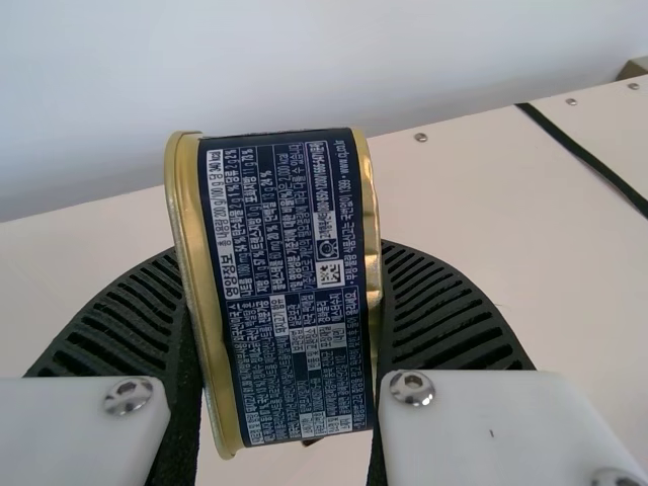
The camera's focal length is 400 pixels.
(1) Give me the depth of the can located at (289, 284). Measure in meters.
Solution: 0.095 meters
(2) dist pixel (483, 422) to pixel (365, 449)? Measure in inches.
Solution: 8.4 inches
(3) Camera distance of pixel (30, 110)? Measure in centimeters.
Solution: 31.0 centimeters
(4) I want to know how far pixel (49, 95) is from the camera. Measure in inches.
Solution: 12.1 inches
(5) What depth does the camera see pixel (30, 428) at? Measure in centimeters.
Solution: 6.0 centimeters
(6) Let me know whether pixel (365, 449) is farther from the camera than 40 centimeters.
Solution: no
